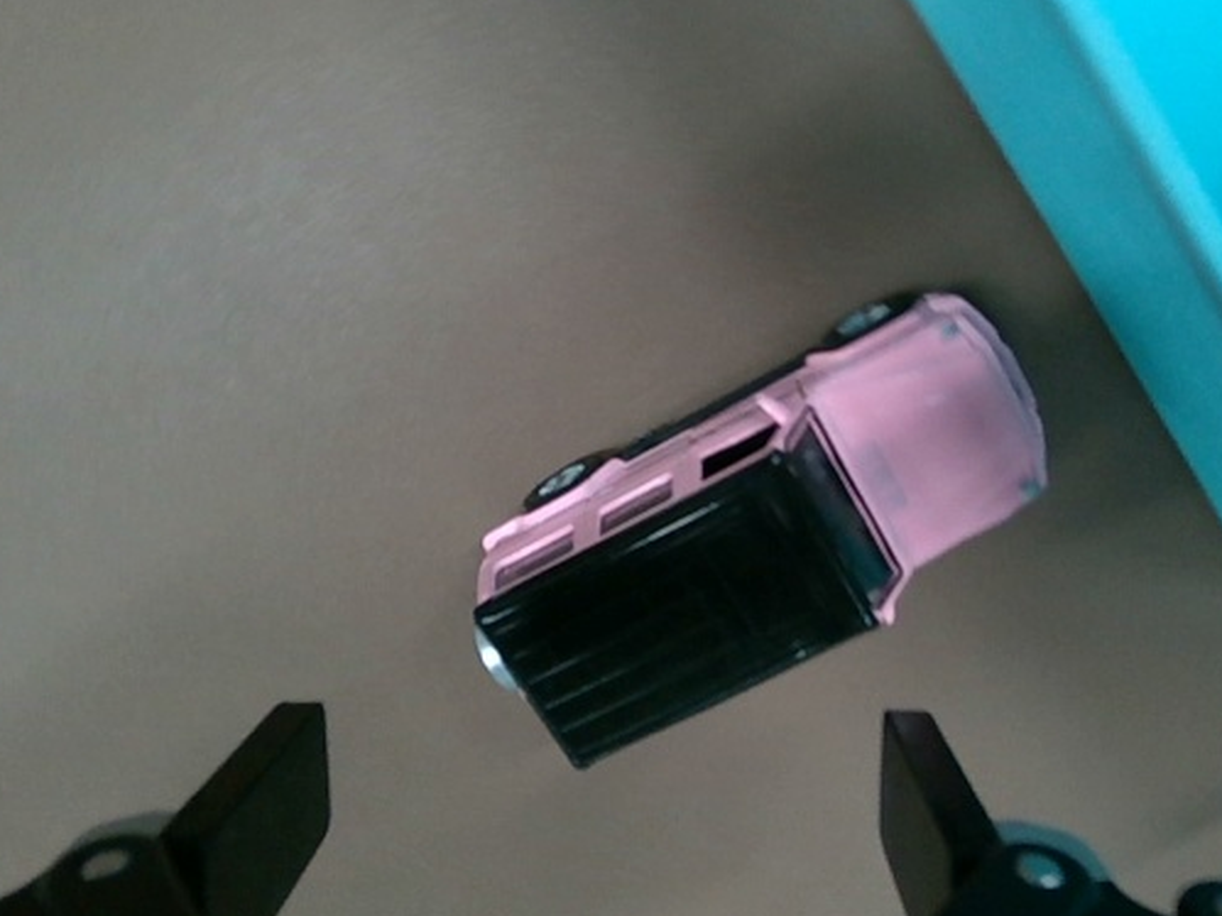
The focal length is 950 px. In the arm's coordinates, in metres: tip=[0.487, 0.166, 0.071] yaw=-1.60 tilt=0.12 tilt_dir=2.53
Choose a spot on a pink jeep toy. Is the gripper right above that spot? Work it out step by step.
Pink jeep toy: at (699, 557)
Spot straight below the gripper: (627, 653)
Error right in the picture ≈ 0.014 m
Error up in the picture ≈ 0.021 m
Picture right, in the arm's axes = (cos(yaw), sin(yaw)) = (cos(-1.60), sin(-1.60)) = (-0.029, -1.000)
Picture up, in the arm's axes = (-sin(yaw), cos(yaw)) = (1.000, -0.029)
Move = error right × picture right + error up × picture up = 0.014 × (-0.029, -1.000) + 0.021 × (1.000, -0.029) = (0.021, -0.015) m
Goal = tip + move = (0.487, 0.166) + (0.021, -0.015) = (0.508, 0.151) m
Length of the move = √(0.021² + (-0.015)²) = 0.026 m
Lined up (within 0.02 m)? 0.026 ≥ 0.02, so no
